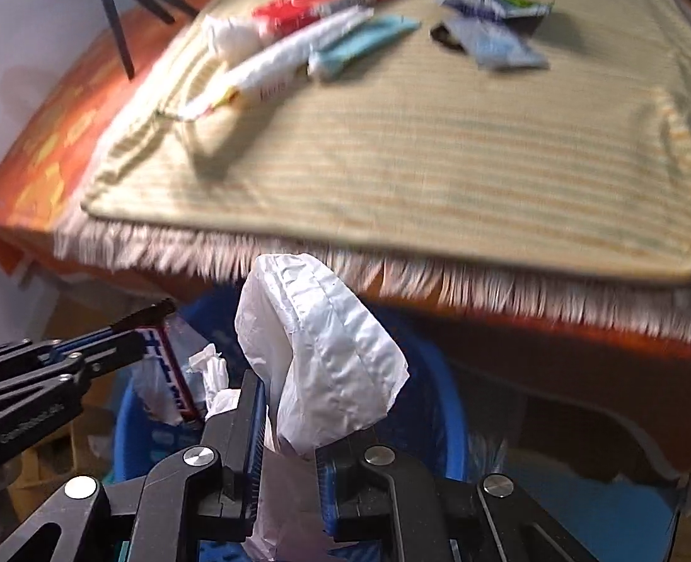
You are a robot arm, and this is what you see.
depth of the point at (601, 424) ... 0.344 metres.
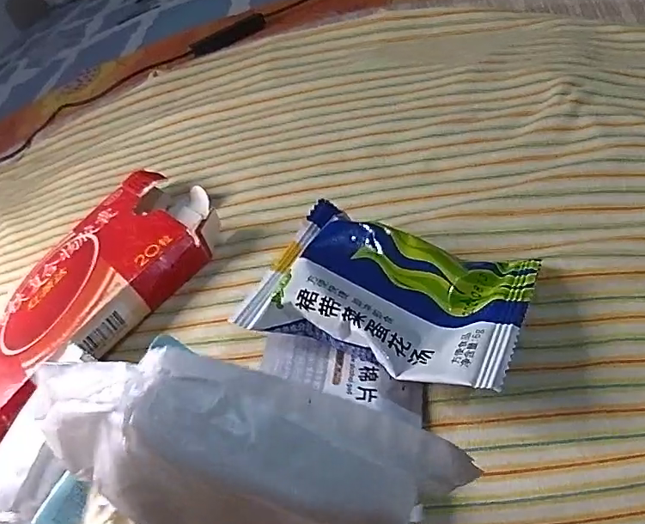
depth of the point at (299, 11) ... 0.415 metres.
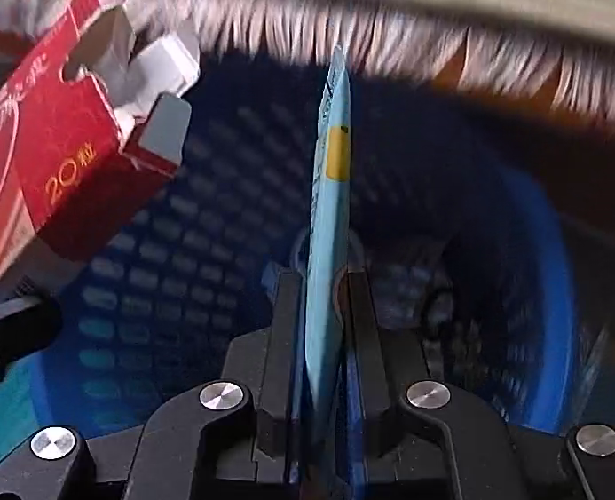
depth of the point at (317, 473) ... 0.094 metres.
